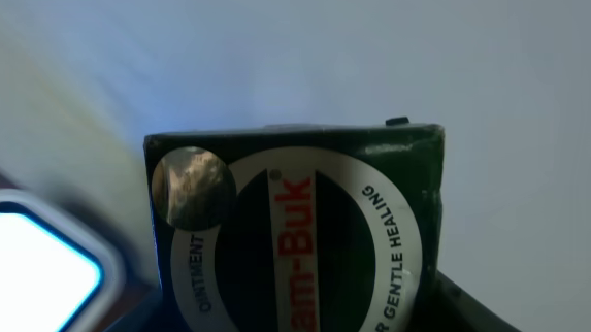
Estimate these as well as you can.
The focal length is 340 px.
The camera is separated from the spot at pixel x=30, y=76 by 17cm.
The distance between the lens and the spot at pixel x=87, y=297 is 18cm.
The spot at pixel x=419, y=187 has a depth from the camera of 7cm.
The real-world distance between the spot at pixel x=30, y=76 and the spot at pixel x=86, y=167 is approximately 6cm.
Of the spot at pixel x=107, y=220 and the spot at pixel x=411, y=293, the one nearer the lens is the spot at pixel x=411, y=293.
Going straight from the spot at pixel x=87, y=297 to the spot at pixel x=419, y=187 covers 19cm.
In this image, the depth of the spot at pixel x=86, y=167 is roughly 20cm.
